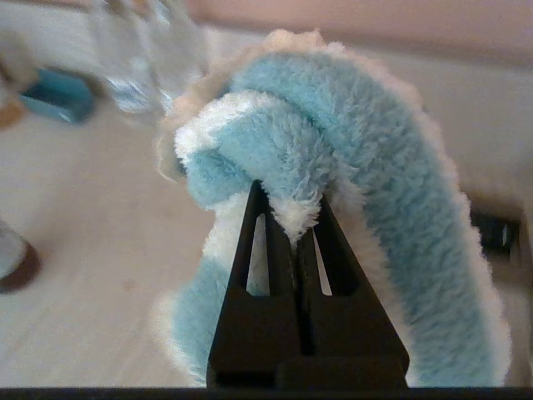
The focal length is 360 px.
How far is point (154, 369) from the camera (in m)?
0.343
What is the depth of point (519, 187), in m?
0.450
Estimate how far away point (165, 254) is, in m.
0.416
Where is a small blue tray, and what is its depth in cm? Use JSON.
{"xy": [59, 98], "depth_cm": 59.1}
